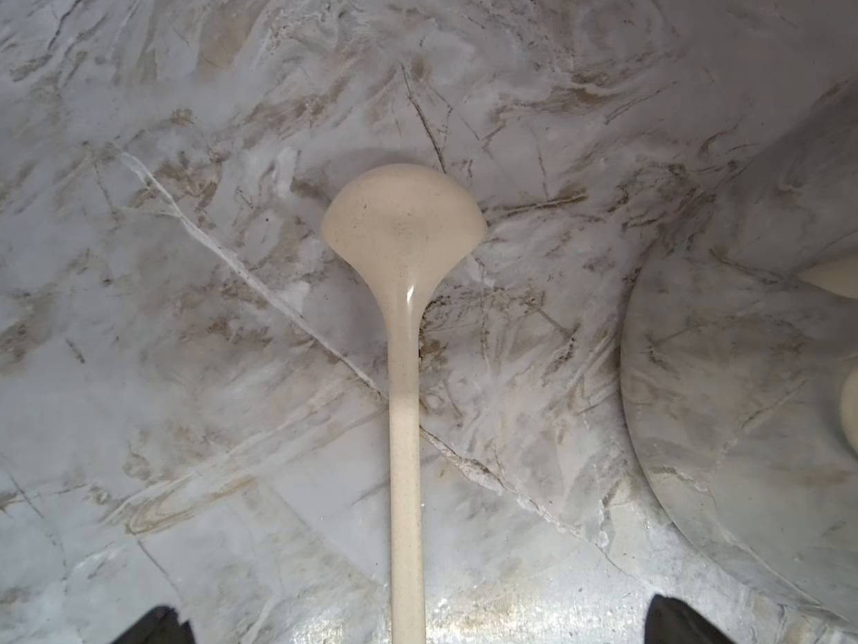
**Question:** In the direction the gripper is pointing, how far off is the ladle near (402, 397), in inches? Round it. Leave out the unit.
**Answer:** 6

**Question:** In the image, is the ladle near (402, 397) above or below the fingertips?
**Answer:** above

